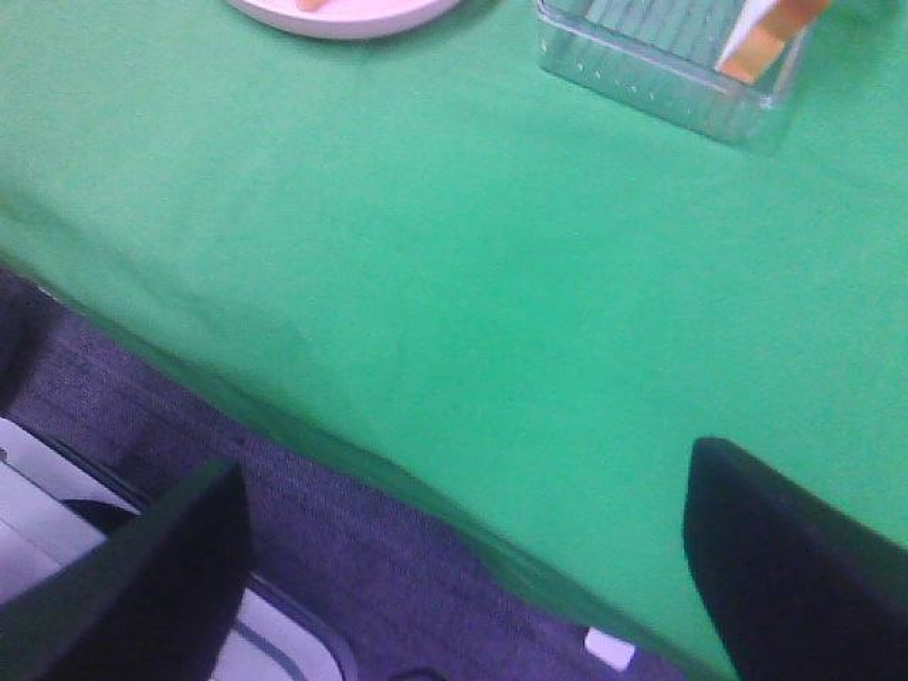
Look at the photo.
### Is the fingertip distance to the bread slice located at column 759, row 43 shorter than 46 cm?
yes

